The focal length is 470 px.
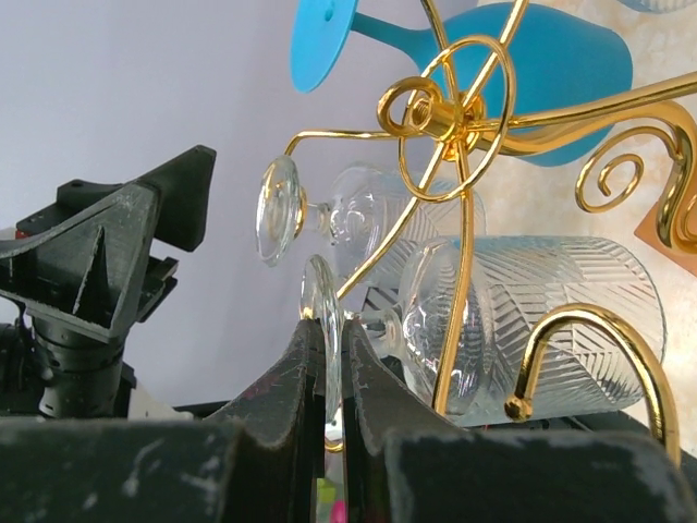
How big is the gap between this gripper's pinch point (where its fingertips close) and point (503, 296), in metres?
0.055

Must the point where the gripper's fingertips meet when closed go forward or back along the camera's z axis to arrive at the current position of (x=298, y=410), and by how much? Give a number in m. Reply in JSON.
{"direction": "back", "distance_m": 0.070}

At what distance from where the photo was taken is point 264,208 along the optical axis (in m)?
0.241

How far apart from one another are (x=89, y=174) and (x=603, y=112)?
23.73 inches

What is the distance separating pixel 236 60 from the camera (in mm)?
626

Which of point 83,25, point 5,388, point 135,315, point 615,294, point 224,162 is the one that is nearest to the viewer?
point 615,294

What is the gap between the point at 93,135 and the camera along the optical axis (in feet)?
1.925

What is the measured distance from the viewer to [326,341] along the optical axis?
4.82 inches

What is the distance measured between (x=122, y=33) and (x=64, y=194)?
351 mm

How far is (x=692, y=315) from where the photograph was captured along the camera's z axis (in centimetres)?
37.3

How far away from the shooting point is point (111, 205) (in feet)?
0.751

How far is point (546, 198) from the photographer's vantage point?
51.9cm

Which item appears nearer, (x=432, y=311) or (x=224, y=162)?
(x=432, y=311)

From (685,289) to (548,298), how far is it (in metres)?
0.311

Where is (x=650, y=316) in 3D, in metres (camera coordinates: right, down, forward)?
(0.096, 0.017, 0.148)

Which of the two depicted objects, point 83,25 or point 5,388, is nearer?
point 5,388

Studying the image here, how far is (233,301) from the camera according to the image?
72.8 cm

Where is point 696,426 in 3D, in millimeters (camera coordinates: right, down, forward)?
(269, 127, 359)

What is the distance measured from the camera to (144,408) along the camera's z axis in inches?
17.59

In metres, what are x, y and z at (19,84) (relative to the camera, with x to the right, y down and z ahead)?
(-0.384, -0.206, 0.543)

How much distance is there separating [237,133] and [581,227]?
452 mm

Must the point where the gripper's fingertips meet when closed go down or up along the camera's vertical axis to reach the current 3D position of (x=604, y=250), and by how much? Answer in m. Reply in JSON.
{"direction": "up", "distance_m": 0.026}

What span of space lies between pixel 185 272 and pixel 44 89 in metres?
0.286

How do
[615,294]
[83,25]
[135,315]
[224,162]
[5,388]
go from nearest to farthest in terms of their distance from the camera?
[615,294] → [135,315] → [5,388] → [83,25] → [224,162]

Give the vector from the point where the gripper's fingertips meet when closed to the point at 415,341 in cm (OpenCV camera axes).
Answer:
(2.7, 0.5, 0.7)

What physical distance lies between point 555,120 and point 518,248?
0.161 feet
